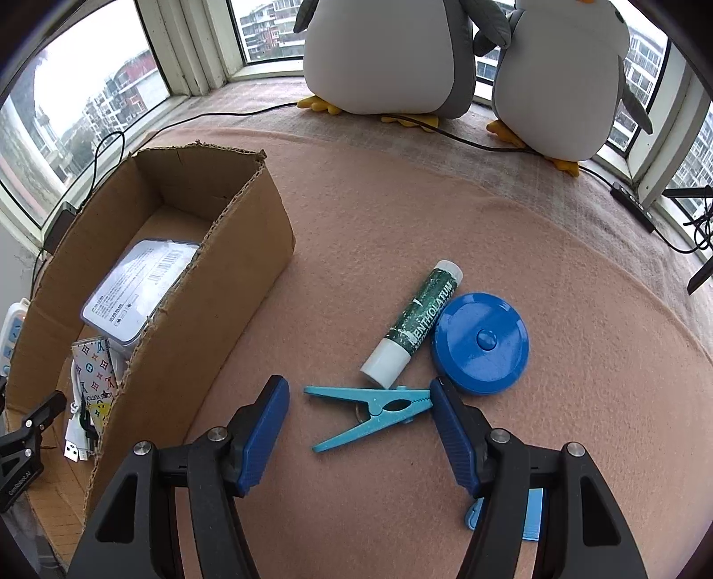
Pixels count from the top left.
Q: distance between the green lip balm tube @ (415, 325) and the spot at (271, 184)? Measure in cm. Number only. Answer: 8.9
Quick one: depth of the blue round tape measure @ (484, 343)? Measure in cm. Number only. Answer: 11.6
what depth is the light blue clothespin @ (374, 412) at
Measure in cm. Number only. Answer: 10.9
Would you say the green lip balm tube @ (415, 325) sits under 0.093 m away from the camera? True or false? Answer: False
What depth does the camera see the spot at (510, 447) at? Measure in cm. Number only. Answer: 6.6
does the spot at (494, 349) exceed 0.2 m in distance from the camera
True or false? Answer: False
